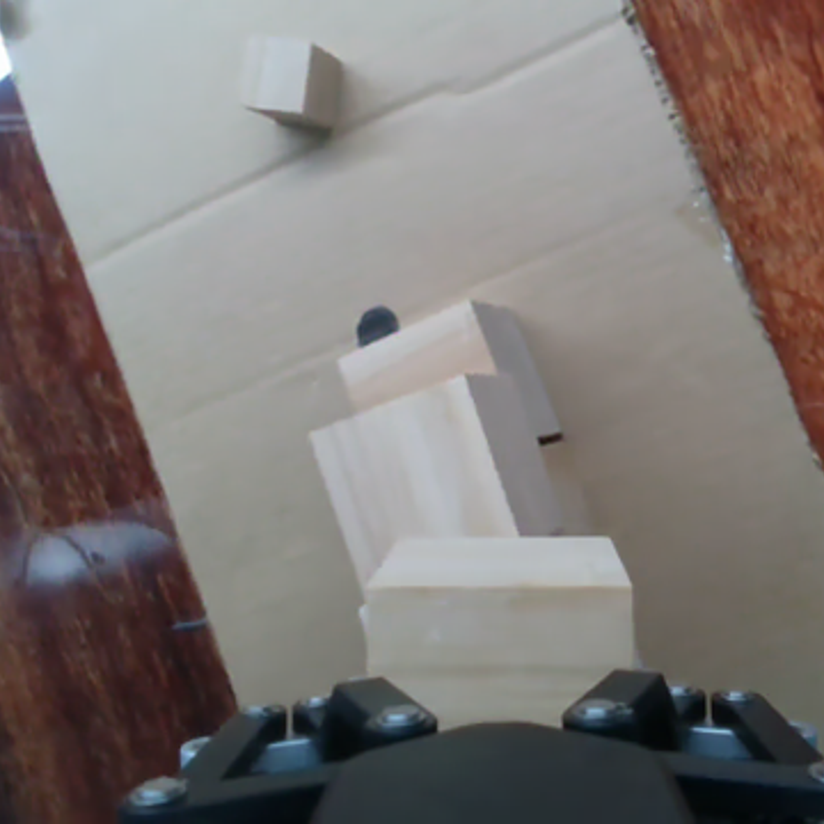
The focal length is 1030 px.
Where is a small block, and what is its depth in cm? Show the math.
Pixel: (294, 72)
Edges: (242, 75), (340, 88)
Size in the image = sqrt((340 - 242)**2 + (88 - 75)**2) = 99 px
True size ~ 4.2 cm
Depth = focal length * true size / size in the image = 1030 * 4.2 / 99 = 43.7 cm
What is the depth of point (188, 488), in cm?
49.8
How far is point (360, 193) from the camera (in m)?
0.466
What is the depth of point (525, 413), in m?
0.408
